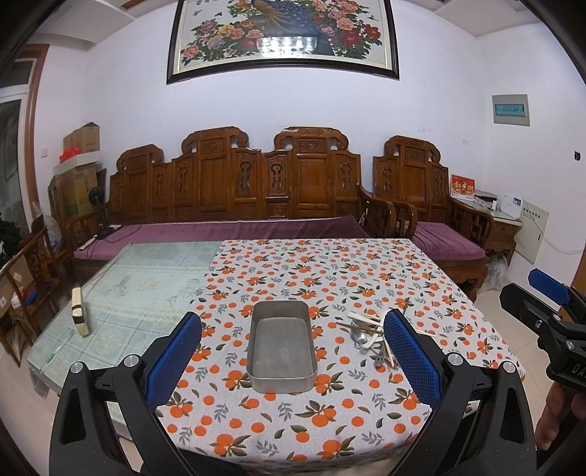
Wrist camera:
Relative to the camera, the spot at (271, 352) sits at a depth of 42.9 cm.
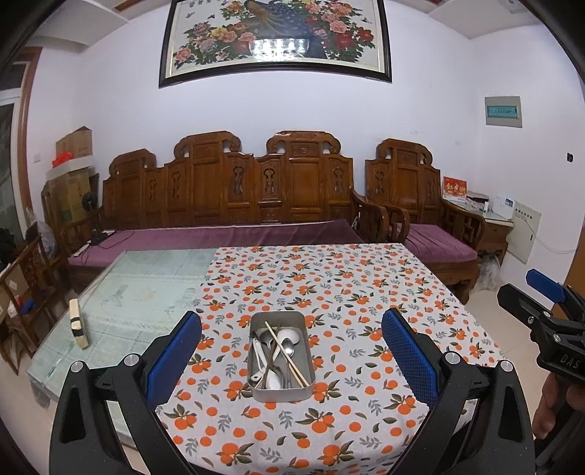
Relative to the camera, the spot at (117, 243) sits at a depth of 123.6 cm.
